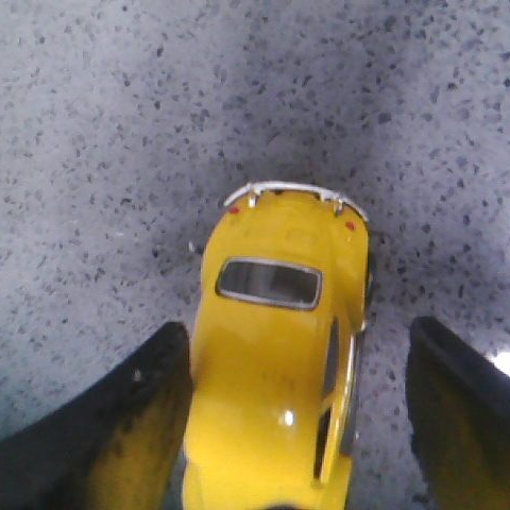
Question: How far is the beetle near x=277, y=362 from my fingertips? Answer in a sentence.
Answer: Measured at the fingertips, my distance to the beetle near x=277, y=362 is 0.6 cm.

